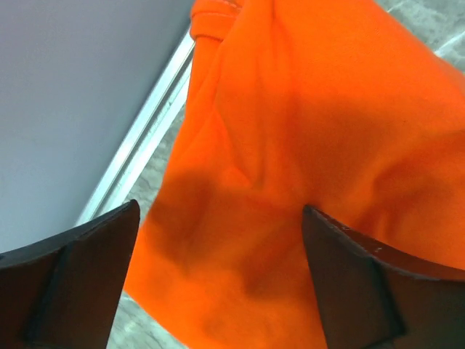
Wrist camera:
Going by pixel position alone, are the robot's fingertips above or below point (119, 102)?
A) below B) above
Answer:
A
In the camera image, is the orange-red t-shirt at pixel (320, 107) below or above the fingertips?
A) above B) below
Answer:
A
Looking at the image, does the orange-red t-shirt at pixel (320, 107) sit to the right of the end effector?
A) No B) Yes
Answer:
B
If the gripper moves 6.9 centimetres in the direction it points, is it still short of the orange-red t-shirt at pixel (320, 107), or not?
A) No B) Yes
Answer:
A
